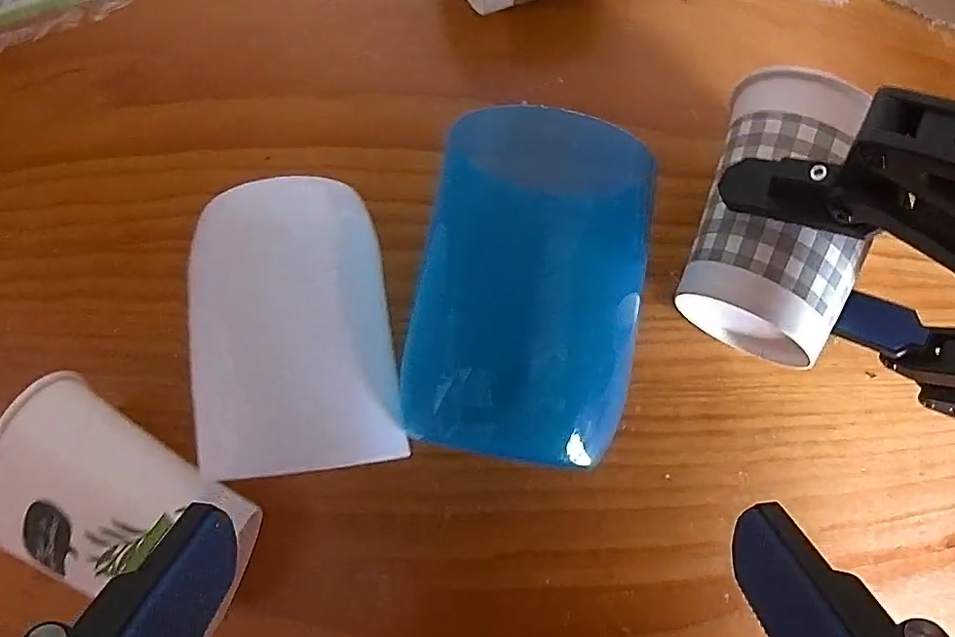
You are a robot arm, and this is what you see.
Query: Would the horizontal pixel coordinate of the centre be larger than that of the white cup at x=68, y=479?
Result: yes
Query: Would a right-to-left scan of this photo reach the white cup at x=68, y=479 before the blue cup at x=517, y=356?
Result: no
